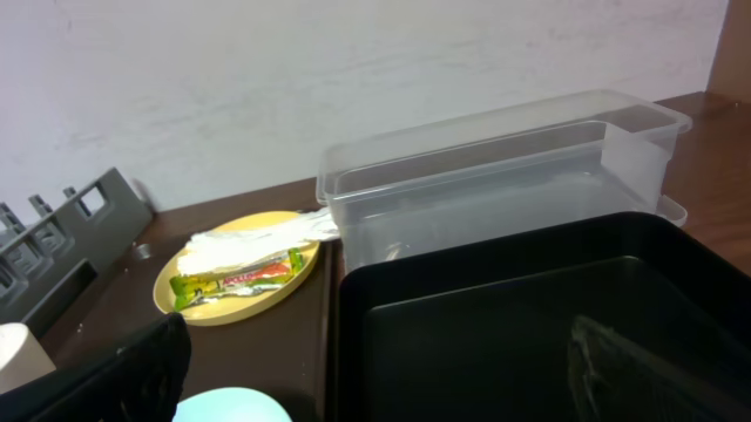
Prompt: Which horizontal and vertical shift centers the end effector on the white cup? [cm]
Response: left by 24.1 / down by 13.7

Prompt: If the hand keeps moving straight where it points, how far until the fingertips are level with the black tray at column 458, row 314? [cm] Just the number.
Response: 17.7

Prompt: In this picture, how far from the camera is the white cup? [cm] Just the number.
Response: 26.4

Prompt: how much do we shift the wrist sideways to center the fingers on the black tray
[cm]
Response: right by 7.0

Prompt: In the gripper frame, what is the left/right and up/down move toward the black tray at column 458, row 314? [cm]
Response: right by 7.0 / down by 13.8

